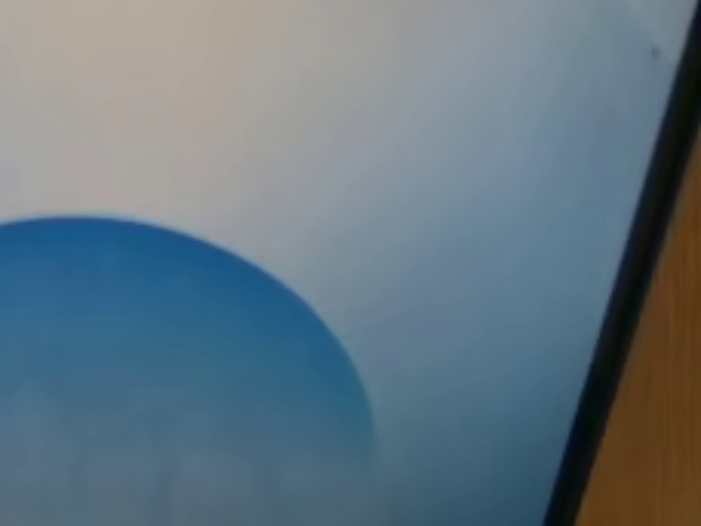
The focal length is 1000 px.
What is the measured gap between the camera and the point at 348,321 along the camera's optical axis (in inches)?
2.73

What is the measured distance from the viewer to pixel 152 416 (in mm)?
70

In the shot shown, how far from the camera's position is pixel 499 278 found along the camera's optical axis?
7.0 cm

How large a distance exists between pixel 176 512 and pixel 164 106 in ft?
0.104

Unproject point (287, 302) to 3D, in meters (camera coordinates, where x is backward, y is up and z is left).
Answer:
(-0.068, -0.003, 0.004)

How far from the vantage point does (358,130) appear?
63 millimetres

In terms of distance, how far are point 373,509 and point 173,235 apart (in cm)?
2.7

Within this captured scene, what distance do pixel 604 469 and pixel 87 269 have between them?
0.309m

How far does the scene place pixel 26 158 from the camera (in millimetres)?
60

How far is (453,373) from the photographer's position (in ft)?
0.238

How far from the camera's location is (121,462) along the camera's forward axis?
71mm

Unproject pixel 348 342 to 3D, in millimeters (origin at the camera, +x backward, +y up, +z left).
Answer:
(-70, -5, 0)

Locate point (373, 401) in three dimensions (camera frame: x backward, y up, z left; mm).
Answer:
(-73, -10, -1)

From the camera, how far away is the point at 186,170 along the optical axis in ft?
0.204

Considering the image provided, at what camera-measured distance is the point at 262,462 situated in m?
0.073

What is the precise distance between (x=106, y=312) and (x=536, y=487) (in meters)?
0.035
